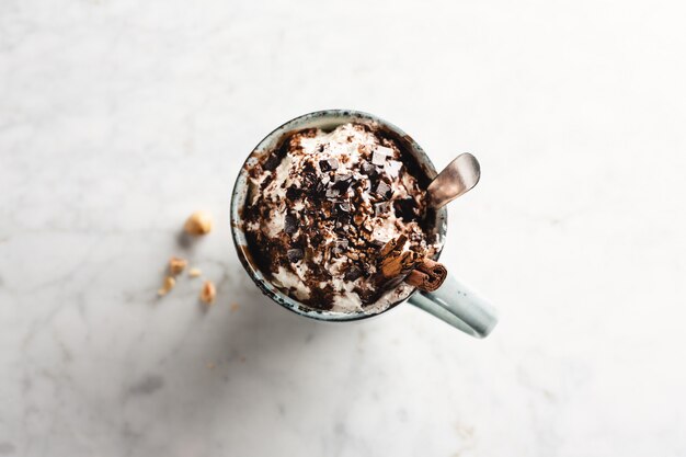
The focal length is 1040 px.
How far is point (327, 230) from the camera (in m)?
0.425
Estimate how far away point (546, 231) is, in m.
0.534
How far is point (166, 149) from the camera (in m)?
0.526
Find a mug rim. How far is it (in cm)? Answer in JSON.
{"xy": [241, 201], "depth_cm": 44.4}
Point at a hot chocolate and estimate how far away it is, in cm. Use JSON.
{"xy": [335, 216], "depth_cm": 42.6}
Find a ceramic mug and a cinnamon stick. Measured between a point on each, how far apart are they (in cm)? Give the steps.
Ceramic mug: pixel (433, 303), depth ≈ 44.7 cm
Cinnamon stick: pixel (408, 267), depth ≈ 42.1 cm
Gap in the image plane ≈ 2.0 cm
Depth gap = 44.7 - 42.1 = 2.6 cm
Straight-line distance = √(gap in the image plane² + depth gap²) = √(2.0² + 2.6²) = 3.3 cm
